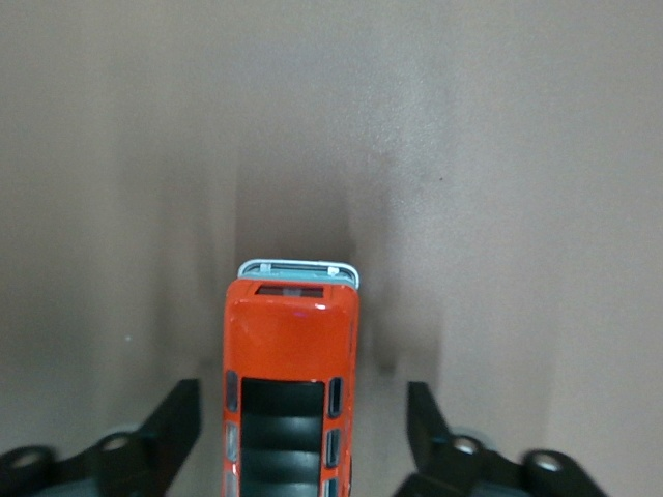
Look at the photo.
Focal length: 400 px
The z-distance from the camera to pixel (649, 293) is 17.8 centimeters.
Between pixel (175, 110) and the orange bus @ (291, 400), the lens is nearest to the orange bus @ (291, 400).
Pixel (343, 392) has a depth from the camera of 13.1 centimeters.
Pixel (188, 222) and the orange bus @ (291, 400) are 9.1 centimeters apart.
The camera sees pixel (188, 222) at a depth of 17.4 centimeters.
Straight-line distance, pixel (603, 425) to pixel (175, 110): 23.9 centimeters.
